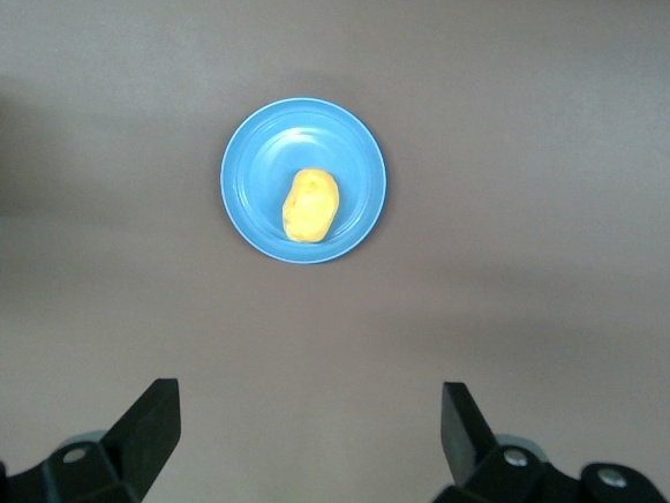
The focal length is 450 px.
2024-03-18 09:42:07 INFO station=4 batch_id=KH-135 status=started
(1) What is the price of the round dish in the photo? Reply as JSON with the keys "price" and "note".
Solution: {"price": null, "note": "The photo doesn't show what the dish costs, so I can't tell."}
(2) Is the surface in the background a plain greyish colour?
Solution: Yes, the background surface is a plain greyish colour.
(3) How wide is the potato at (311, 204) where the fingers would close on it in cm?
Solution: 5.8 cm.
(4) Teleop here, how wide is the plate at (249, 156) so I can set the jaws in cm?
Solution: 19.9 cm.
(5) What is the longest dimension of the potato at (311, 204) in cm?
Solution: 8.9 cm.
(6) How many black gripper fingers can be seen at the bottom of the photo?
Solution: Two gripper fingers
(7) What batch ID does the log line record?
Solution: The log line records the batch ID KH-135.
